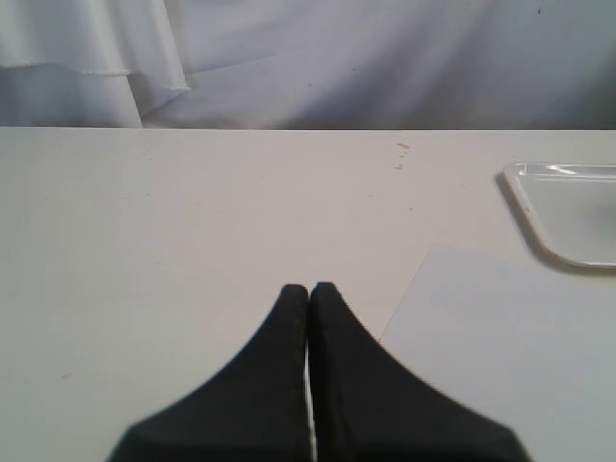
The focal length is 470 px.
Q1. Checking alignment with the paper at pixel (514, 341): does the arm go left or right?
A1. Right

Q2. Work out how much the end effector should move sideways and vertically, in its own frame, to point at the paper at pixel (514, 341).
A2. Right 15.0 centimetres, then down 14.0 centimetres

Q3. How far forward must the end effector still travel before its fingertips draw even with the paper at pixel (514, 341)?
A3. 19.2 centimetres

